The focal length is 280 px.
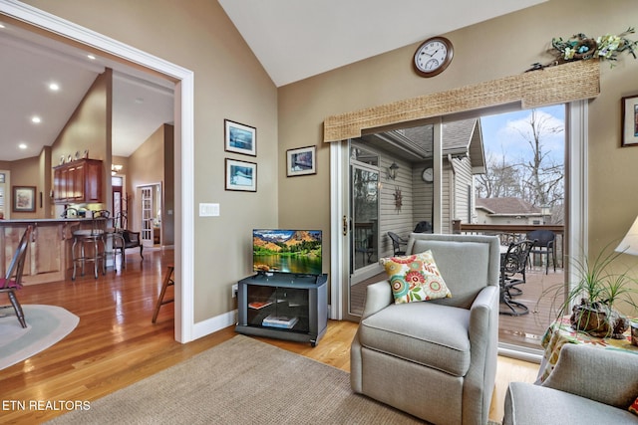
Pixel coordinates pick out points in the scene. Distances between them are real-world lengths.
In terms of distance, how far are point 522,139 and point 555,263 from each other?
3.31 ft

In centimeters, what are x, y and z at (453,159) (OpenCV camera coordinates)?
(124, -49, 256)

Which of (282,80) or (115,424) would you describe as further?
(282,80)

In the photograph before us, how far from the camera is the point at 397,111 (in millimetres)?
2543

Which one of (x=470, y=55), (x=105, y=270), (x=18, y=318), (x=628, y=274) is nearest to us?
(x=628, y=274)

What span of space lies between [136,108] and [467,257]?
27.7 feet

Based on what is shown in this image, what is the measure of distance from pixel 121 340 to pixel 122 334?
15 cm

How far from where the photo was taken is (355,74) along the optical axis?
2840 millimetres

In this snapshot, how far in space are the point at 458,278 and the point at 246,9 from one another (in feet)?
10.2

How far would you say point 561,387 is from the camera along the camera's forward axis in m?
1.03

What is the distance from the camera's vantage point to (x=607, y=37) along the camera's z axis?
180 cm

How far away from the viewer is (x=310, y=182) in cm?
314

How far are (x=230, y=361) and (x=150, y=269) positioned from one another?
4448mm

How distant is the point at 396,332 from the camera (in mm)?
1563

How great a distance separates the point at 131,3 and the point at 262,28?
1179 mm

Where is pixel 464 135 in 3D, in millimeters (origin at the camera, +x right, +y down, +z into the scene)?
(1321, -699, 2533)

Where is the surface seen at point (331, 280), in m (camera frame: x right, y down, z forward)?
(0.13, 0.73, 2.98)

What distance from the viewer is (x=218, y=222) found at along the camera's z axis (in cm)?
273

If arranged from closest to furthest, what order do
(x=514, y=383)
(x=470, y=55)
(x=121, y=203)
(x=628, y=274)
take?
(x=514, y=383), (x=628, y=274), (x=470, y=55), (x=121, y=203)

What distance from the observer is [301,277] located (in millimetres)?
2752

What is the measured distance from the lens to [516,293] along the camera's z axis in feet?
9.27

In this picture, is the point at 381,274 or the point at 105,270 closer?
the point at 381,274

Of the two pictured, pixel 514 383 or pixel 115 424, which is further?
pixel 115 424
